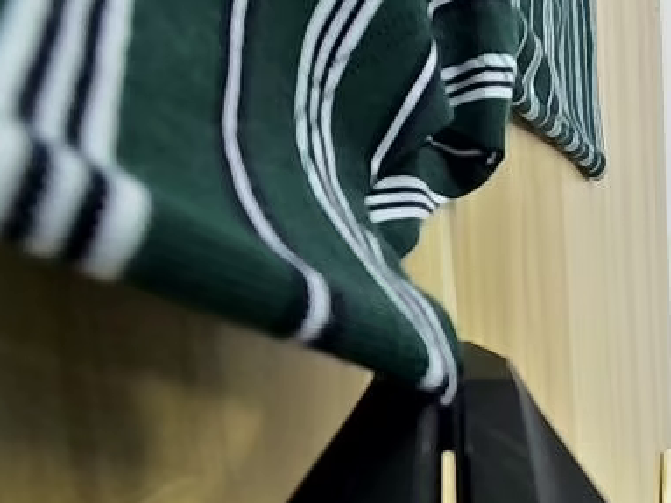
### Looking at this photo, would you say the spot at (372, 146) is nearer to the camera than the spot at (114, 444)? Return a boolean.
false

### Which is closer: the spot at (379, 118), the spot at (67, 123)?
spot at (67, 123)

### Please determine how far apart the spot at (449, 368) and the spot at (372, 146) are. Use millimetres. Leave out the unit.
60

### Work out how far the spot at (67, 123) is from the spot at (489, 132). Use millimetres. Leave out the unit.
110

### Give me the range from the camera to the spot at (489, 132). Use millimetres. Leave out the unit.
148

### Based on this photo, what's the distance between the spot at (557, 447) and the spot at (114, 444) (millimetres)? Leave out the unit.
69

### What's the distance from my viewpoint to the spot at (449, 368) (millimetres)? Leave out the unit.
76

